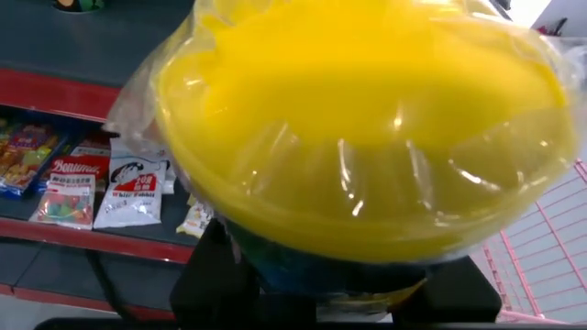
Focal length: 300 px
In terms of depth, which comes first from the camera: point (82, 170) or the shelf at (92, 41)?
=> shelf at (92, 41)
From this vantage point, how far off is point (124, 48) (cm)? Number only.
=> 36.2
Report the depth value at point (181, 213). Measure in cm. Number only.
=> 68.5
